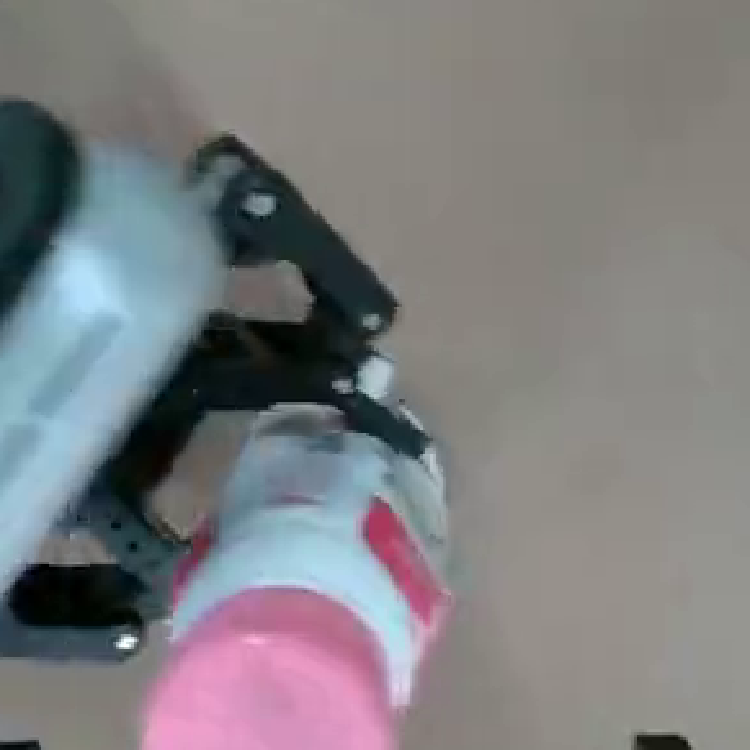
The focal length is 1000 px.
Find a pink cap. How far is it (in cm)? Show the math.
Pixel: (271, 717)
Endpoints: (143, 724), (393, 724)
Apparent size = 393 - 143 = 250 px
Real size ≈ 3.8 cm
Depth = focal length · real size / apparent size = 1000 · 3.8 / 250 = 15.2 cm
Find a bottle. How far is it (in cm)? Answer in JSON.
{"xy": [310, 596], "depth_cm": 16.5}
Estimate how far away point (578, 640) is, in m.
0.36
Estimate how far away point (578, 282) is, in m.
0.34
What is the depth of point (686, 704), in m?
0.36
